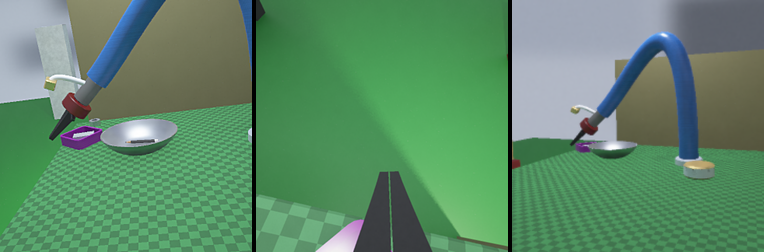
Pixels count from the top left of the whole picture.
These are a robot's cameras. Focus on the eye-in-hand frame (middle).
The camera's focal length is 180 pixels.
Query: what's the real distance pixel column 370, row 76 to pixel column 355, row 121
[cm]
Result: Straight line: 35.2 centimeters.
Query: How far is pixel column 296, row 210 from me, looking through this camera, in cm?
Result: Looks like 14.0 centimeters.
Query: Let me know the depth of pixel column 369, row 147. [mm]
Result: Estimated at 929 millimeters.
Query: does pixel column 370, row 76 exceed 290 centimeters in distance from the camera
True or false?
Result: False
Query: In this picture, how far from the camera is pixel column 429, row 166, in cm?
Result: About 91.2 centimeters from the camera.
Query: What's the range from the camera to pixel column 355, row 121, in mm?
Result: I'd say 993 millimeters.
